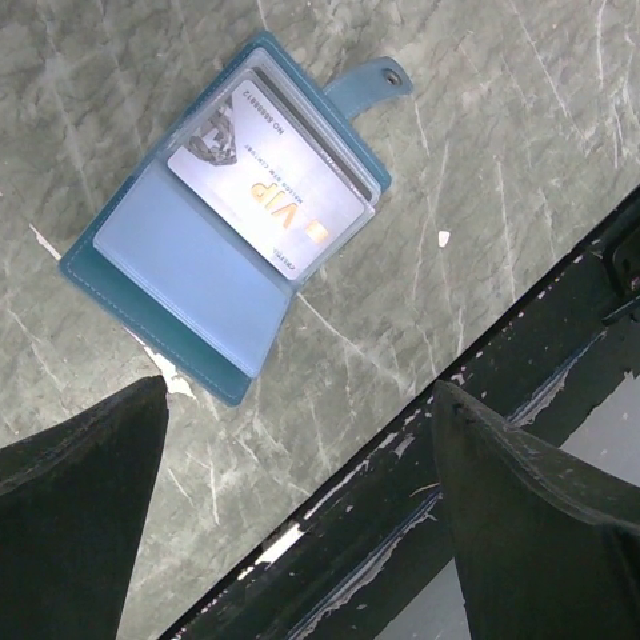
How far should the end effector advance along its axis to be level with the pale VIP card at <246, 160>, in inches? 5.9
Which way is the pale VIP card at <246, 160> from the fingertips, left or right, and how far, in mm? 31 left
